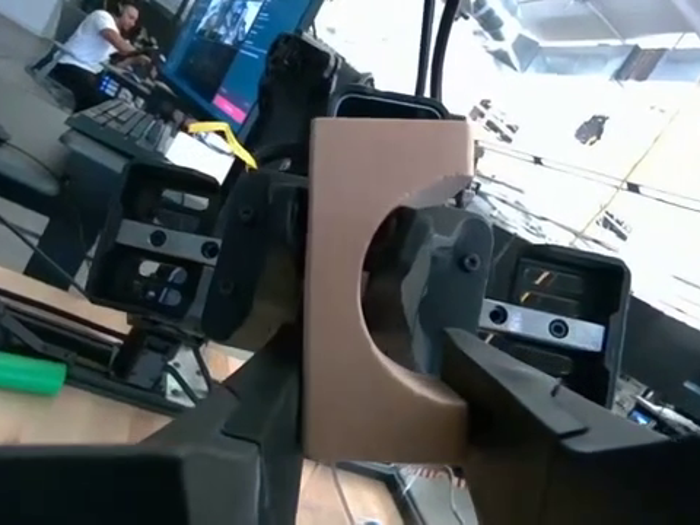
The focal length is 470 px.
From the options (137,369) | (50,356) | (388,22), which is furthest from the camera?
(388,22)

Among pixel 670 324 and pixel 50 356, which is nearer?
pixel 50 356

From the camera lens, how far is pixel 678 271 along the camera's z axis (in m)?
2.940

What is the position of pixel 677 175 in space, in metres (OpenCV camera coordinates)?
(2.082, -0.552, 3.062)

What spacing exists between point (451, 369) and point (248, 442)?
5.3cm

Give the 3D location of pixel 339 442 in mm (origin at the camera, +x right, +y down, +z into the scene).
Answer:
(-2, 32, 85)

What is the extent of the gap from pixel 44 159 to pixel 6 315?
1.367 feet

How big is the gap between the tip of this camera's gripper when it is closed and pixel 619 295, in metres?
0.107

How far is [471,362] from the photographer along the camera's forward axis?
8.9cm

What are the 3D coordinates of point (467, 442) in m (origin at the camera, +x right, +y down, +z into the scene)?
(0.022, 0.034, 0.089)

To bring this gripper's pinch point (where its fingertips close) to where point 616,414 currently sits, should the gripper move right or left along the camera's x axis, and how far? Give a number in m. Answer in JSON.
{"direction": "right", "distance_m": 0.031}

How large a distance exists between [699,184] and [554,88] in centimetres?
135.4

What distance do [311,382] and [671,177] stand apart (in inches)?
145.05

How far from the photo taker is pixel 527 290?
7.00 inches

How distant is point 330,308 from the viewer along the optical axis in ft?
0.282

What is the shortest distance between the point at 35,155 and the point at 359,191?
2.762ft

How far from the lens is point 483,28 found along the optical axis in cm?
372.1

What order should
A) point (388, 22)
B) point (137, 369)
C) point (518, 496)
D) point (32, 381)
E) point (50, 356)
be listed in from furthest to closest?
1. point (388, 22)
2. point (137, 369)
3. point (50, 356)
4. point (32, 381)
5. point (518, 496)

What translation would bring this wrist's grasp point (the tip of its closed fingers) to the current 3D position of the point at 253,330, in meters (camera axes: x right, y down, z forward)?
(-0.035, 0.001, 0.031)

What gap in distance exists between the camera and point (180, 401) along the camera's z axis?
0.516m

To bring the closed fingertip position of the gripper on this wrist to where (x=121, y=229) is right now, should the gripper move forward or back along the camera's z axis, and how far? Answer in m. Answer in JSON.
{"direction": "forward", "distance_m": 0.060}

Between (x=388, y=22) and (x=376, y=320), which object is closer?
(x=376, y=320)

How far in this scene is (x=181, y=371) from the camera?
0.553m

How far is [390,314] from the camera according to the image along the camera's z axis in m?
0.103

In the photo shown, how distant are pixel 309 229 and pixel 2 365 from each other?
44.6 cm

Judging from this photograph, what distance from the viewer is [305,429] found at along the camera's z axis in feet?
0.277

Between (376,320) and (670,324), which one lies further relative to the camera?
(670,324)
